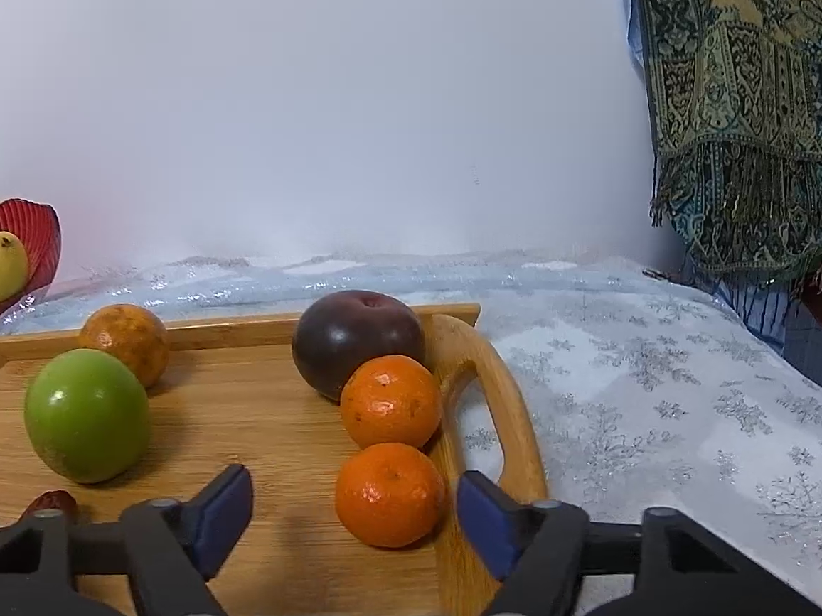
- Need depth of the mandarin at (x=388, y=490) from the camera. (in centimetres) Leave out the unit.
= 16.6
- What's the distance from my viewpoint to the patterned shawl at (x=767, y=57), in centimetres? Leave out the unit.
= 38.4
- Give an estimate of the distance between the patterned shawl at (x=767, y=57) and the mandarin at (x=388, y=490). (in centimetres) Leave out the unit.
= 61.6
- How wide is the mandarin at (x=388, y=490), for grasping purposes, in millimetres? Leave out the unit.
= 37
